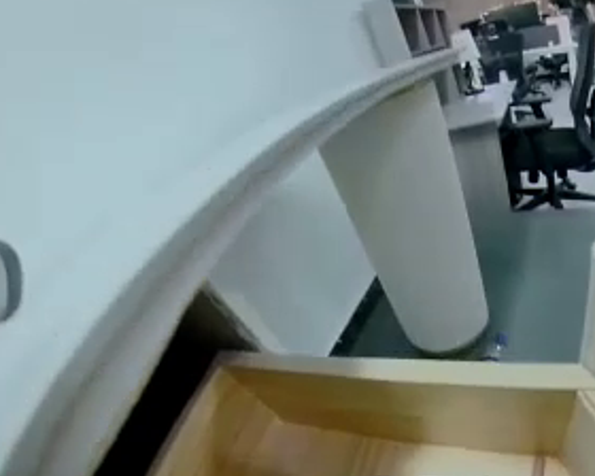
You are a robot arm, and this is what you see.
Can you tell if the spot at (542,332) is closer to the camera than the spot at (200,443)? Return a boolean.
False
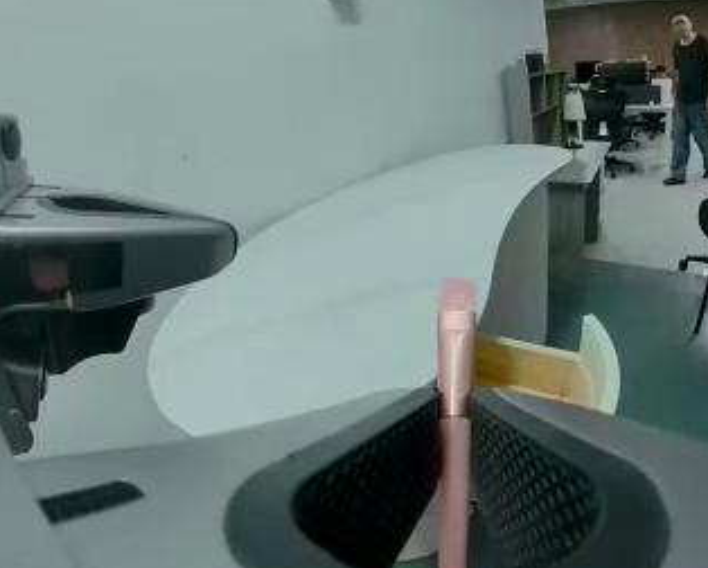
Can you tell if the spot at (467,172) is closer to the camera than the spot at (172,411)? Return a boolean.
False
